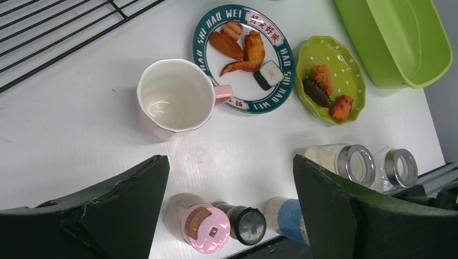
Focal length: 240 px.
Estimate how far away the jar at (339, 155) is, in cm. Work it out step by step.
Actual size ≈ 9.4 cm
Endpoints: (317, 146), (374, 170)
Apparent size = √((374 - 317)² + (170 - 146)²) = 62 px
Depth = focal length · actual size / apparent size = 240 · 9.4 / 62 = 36.4 cm
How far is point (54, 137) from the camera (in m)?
0.289
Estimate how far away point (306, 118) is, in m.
0.466
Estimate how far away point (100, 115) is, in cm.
31.4
